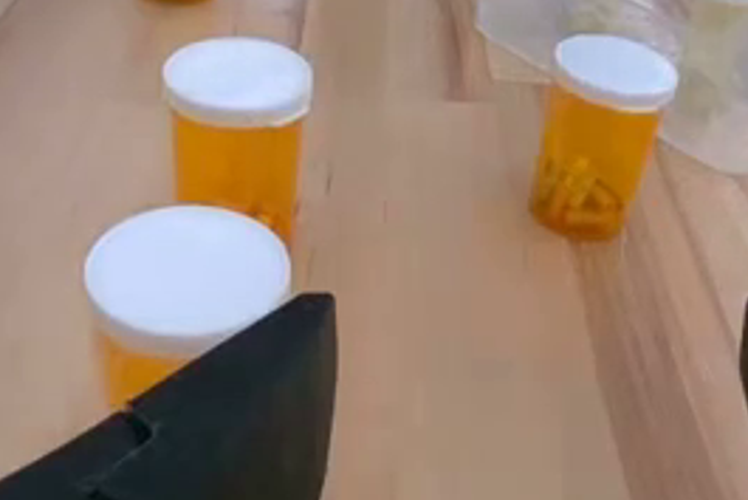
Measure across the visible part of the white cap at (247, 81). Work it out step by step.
True size: about 4.5 cm
Endpoints: (165, 81), (311, 81)
Size in pixels = 311 - 165 = 146 px
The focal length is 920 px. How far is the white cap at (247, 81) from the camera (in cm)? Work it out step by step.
Distance from the camera = focal length * true size / size in pixels = 920 * 4.5 / 146 = 28.4 cm
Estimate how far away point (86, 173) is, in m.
0.35
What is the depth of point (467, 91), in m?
0.44
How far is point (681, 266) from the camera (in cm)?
35.1
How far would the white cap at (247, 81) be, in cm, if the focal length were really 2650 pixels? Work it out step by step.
Distance from the camera = focal length * true size / size in pixels = 2650 * 4.5 / 146 = 81.7 cm
